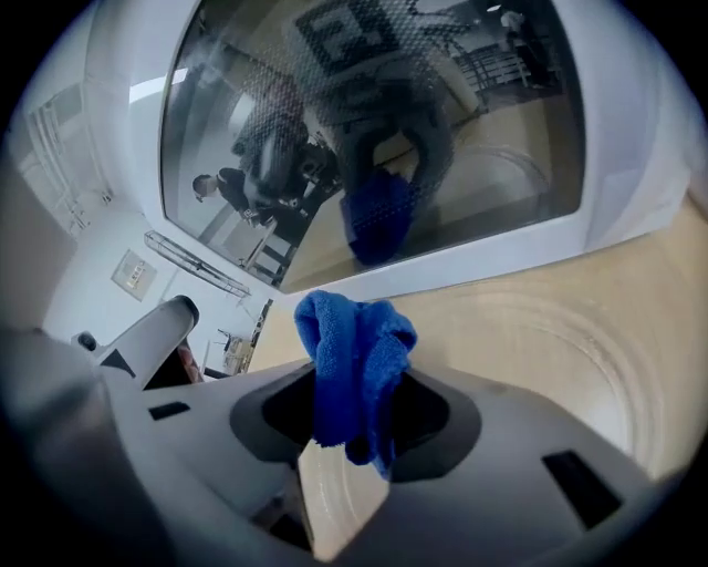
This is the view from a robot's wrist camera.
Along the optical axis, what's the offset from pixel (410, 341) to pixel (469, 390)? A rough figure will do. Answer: Just about -4 cm.
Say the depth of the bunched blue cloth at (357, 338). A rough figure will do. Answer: I'd say 9 cm.
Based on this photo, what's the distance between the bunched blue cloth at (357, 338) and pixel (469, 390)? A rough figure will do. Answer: 6 cm
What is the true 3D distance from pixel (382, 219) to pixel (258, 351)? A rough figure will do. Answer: Straight line: 36 cm.
